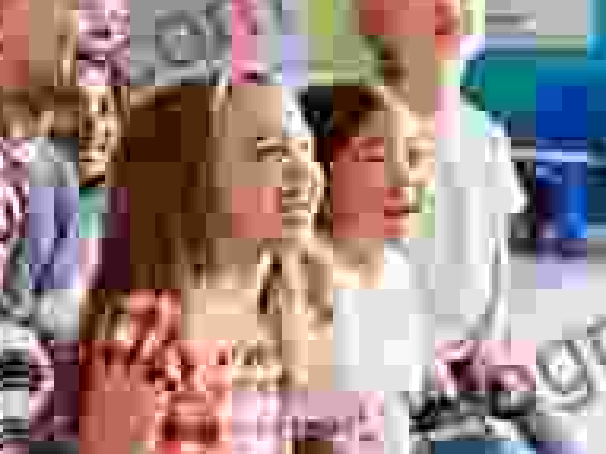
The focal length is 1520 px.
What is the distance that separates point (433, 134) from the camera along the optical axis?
6.29ft

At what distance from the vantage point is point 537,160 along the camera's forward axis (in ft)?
14.8

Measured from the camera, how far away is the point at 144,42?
4.17 metres

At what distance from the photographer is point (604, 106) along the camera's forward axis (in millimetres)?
4641

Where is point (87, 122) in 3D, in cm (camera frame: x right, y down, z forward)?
(-25, -12, 174)

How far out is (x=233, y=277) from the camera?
134 centimetres

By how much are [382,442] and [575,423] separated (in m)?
0.92

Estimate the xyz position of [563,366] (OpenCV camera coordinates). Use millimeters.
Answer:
(491, 263, 2854)

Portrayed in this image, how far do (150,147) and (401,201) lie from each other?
0.37 m

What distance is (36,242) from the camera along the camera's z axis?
164 centimetres

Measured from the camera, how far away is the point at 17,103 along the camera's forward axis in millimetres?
1643

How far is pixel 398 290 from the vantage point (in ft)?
5.43

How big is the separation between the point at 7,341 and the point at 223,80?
0.35 m

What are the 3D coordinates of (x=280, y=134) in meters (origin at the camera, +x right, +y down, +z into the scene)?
(-0.02, -0.08, 1.32)

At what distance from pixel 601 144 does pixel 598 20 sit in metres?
0.39

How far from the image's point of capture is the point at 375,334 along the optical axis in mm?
1601
